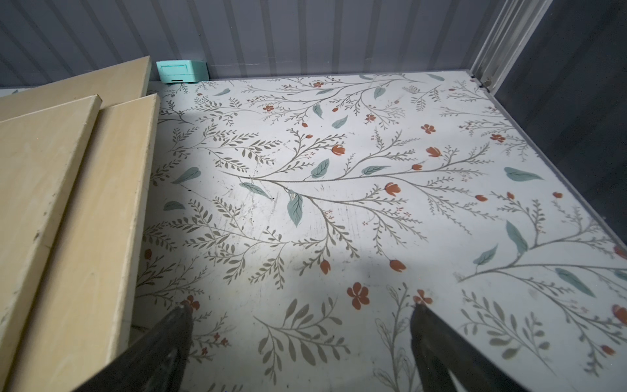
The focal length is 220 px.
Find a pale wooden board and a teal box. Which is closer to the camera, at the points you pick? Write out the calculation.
Pale wooden board: pixel (72, 335), depth: about 10.8 cm
Teal box: pixel (177, 71), depth: about 36.2 cm
Comparison: 10.8 < 36.2
Closer to the camera: pale wooden board
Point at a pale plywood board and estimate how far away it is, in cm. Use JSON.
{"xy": [118, 82], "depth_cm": 28.7}
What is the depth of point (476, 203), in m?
0.204
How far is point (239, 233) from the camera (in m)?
0.198
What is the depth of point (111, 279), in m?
0.123
